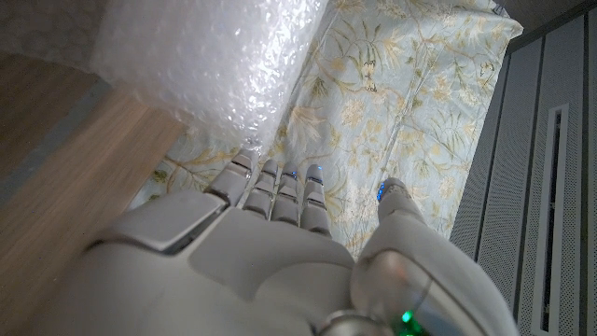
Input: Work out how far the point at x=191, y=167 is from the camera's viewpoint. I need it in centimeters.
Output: approximately 46.5 centimeters
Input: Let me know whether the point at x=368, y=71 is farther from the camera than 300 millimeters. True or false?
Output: true
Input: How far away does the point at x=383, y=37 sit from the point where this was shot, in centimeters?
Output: approximately 62.2 centimeters
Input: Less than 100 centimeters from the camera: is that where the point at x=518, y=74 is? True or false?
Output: false
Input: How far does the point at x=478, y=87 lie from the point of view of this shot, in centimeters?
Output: approximately 80.6 centimeters
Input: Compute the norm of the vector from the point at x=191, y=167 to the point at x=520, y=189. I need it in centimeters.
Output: approximately 167.2 centimeters
